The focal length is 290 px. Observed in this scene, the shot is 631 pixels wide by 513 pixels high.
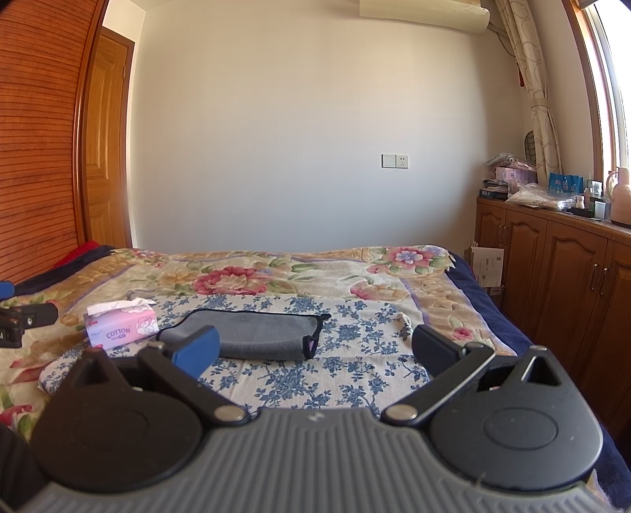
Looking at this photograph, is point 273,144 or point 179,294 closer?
point 179,294

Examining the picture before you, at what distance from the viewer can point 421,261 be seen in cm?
100.4

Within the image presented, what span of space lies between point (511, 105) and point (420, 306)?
180.0cm

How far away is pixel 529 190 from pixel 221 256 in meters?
1.520

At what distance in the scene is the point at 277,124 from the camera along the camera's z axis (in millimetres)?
1690

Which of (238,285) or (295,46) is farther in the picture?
(295,46)

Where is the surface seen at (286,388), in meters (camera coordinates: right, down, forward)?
(-0.045, 0.186, 0.389)

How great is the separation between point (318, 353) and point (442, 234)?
1576 millimetres

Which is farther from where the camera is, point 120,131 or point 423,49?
point 120,131

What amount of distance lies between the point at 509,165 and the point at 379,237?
37.63 inches

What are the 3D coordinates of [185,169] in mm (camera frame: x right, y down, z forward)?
(-899, -610, 1794)

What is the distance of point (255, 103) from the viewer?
165.7 cm

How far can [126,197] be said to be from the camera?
1804 millimetres

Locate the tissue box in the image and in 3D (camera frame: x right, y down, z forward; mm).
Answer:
[120, 325], at (-374, 127, 452)

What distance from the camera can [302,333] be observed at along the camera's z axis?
534mm

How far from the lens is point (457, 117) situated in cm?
158.1

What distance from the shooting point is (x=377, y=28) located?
1.461 meters

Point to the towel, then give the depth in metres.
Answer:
(260, 334), 0.532 metres

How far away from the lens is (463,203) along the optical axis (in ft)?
5.653
